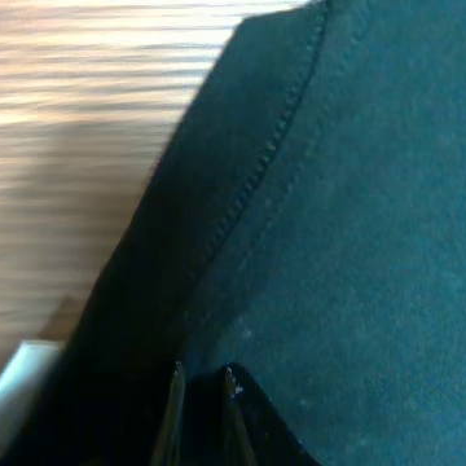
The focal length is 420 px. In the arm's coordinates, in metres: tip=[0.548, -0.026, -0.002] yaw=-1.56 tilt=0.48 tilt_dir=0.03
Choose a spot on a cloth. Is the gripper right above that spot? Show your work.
Cloth: at (368, 246)
Going straight down, the gripper lands at: (200, 383)
Offset right in the picture ≈ 0.038 m
Offset up in the picture ≈ 0.032 m
Picture right, in the arm's axes = (cos(yaw), sin(yaw)) = (cos(-1.56), sin(-1.56)) = (0.011, -1.000)
Picture up, in the arm's axes = (-sin(yaw), cos(yaw)) = (1.000, 0.011)
Move = offset right × picture right + offset up × picture up = 0.038 × (0.011, -1.000) + 0.032 × (1.000, 0.011) = (0.032, -0.038) m
Goal = tip + move = (0.548, -0.026) + (0.032, -0.038) = (0.580, -0.064) m
Distance to move = √(0.032² + (-0.038)²) = 0.050 m
Lined up (within 0.02 m)? 0.050 ≥ 0.02, so no
